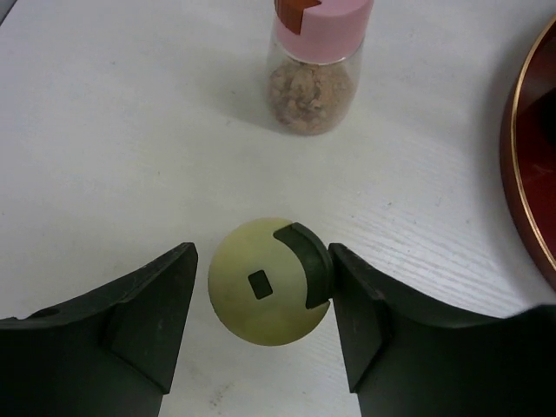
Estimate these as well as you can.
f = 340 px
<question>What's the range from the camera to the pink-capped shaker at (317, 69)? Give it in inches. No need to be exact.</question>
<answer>7 in</answer>
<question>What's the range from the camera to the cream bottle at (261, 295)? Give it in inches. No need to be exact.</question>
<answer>5 in</answer>
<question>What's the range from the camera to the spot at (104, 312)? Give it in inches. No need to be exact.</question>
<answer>3 in</answer>
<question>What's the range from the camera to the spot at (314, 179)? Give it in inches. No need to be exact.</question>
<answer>9 in</answer>
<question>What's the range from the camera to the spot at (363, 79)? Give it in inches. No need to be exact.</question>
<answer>10 in</answer>
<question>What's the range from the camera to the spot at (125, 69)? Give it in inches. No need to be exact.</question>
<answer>10 in</answer>
